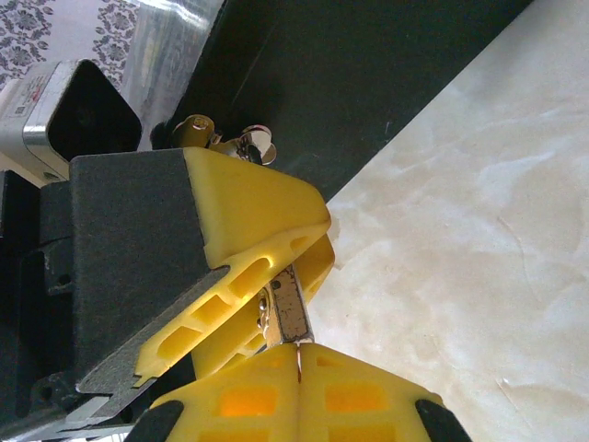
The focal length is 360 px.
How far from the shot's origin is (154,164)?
90 millimetres

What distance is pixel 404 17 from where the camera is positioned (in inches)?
4.00

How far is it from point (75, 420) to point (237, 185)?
0.064 m

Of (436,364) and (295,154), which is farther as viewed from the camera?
(295,154)

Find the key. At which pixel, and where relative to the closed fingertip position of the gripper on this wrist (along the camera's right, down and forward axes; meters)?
(299, 366), offset (0.000, -0.005, -0.017)

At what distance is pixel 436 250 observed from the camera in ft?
0.420

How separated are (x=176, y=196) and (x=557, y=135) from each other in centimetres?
10.4

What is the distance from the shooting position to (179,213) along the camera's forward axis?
0.083m

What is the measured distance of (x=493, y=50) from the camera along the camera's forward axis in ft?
0.389

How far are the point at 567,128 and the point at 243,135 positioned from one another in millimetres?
97

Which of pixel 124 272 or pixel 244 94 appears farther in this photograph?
pixel 244 94

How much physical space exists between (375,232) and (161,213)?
0.096m

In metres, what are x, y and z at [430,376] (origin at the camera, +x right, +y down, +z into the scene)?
(0.046, 0.054, 0.124)

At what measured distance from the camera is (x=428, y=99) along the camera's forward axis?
0.449 feet

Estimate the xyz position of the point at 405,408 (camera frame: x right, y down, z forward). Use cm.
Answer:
(1.9, 3.2, 6.2)

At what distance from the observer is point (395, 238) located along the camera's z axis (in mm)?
144

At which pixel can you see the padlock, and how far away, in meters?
[293, 313], 0.091 meters

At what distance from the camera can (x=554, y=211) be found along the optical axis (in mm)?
98

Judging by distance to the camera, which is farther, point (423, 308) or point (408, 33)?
point (423, 308)
